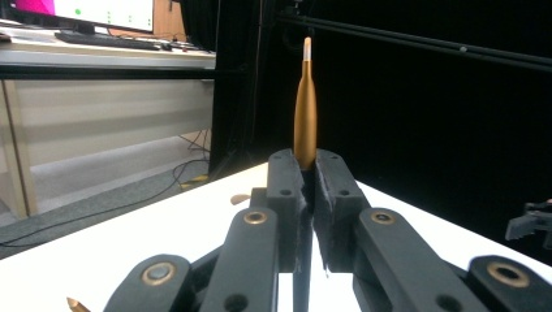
Can you estimate how far the spot at pixel (158, 195) is from the brush @ (303, 111)? Use feet.
5.5 feet

How far into the scene is the brush @ (303, 111), counting from the camera? Use feet.
0.3 feet

Could you estimate how far the spot at pixel (417, 174) is from the camera? Use feet.
4.0 feet

Need depth of the spot at pixel (158, 195) from the camera. Use feet.
5.3 feet

Which of the spot at pixel (158, 94) and the spot at pixel (486, 129) is at the greater distance from the camera?
the spot at pixel (158, 94)

Depth reading at the spot at pixel (111, 190)? Use feet.
5.0 feet

How far away does the spot at pixel (527, 160) sit from the point where this was shot? Use feet.
3.2 feet

